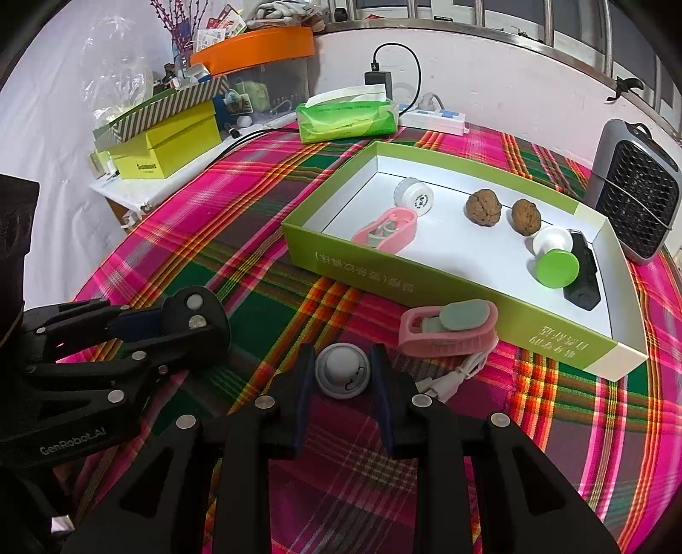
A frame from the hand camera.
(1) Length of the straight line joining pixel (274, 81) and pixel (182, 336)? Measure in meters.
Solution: 0.547
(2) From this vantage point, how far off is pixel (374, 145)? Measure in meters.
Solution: 0.219
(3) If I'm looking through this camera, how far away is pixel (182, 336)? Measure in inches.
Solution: 4.2
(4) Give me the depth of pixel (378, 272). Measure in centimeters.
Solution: 13.3
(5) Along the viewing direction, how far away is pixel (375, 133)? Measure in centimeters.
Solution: 30.5
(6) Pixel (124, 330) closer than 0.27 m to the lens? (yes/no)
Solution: Yes
